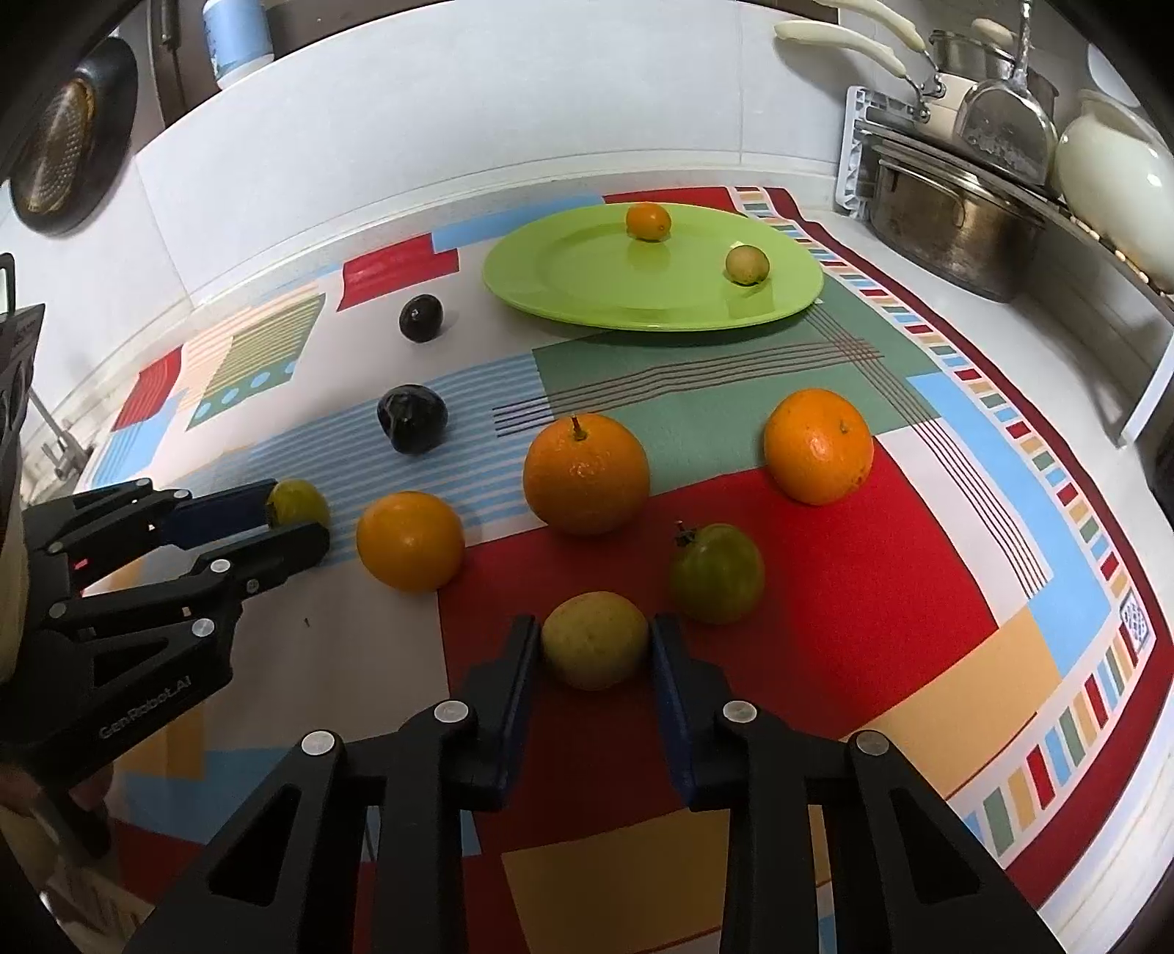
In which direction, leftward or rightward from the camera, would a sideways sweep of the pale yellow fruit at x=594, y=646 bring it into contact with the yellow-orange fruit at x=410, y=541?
leftward
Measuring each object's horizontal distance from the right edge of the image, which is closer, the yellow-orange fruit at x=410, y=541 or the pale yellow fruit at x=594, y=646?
the pale yellow fruit
